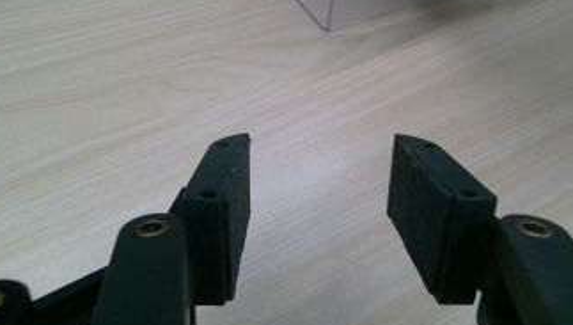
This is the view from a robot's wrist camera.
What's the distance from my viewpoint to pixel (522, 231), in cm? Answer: ~7.0 cm
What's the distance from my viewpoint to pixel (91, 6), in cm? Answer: ~23.5 cm
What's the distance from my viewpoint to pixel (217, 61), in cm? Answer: ~21.4 cm
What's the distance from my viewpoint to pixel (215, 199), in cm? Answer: ~7.8 cm
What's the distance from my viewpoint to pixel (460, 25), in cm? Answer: ~24.5 cm
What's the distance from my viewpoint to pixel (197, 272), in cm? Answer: ~8.2 cm
